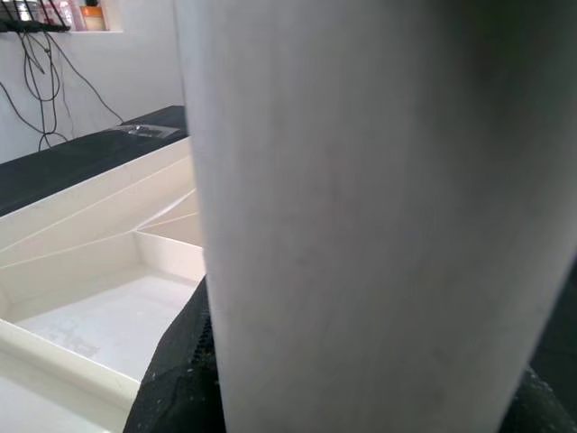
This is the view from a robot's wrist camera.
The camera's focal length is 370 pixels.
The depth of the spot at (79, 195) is 345 mm.
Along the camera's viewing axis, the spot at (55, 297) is 274 mm out.
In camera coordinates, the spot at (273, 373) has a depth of 61 mm.
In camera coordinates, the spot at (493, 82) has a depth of 42 mm.
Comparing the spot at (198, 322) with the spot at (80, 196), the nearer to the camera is the spot at (198, 322).
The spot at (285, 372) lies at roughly 60 mm from the camera.
